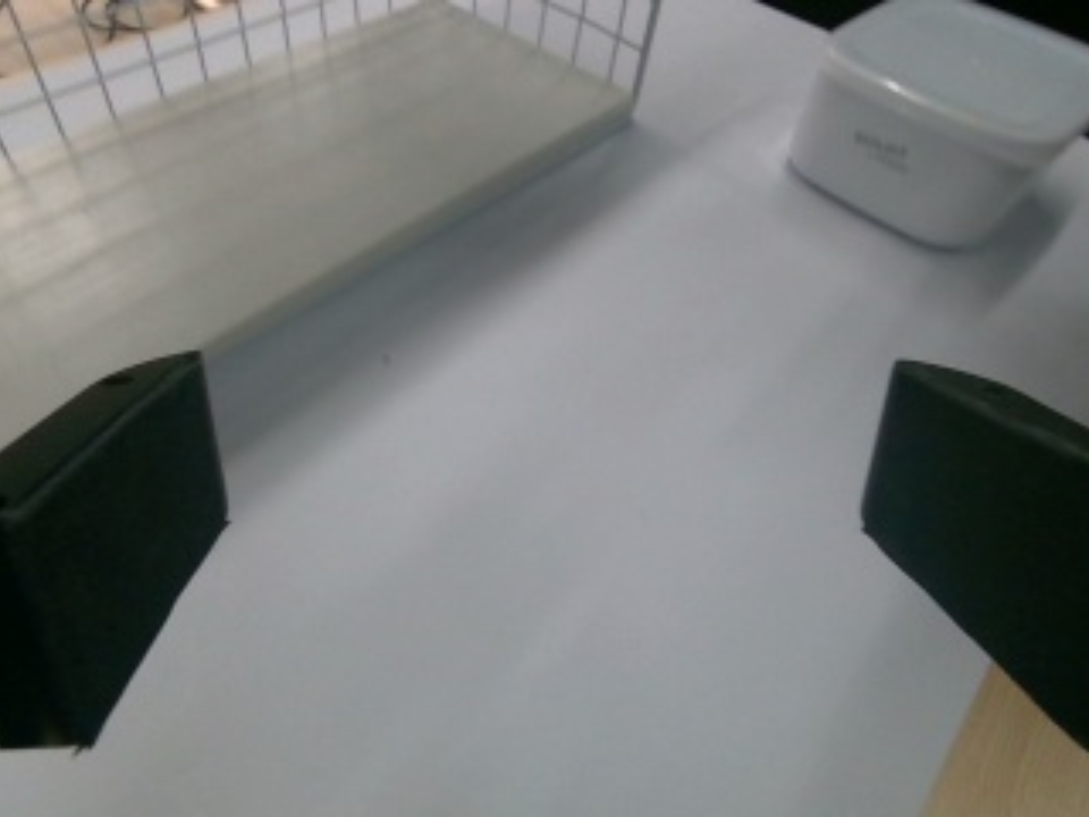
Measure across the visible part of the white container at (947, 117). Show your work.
Physical span ≈ 10.4 cm
Edge pixels: (824, 54), (1046, 166)
Span in the image = √((1046 − 824)² + (166 − 54)²) = 249 px
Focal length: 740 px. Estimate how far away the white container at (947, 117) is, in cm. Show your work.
Distance = focal length × physical span ÷ span in the image = 740 × 10.4 ÷ 249 = 30.9 cm
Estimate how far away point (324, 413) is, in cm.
26.6
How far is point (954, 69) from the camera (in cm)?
33.3
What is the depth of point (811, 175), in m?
0.376
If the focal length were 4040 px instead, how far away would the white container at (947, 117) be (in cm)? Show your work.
Distance = focal length × physical span ÷ span in the image = 4040 × 10.4 ÷ 249 = 168.7 cm
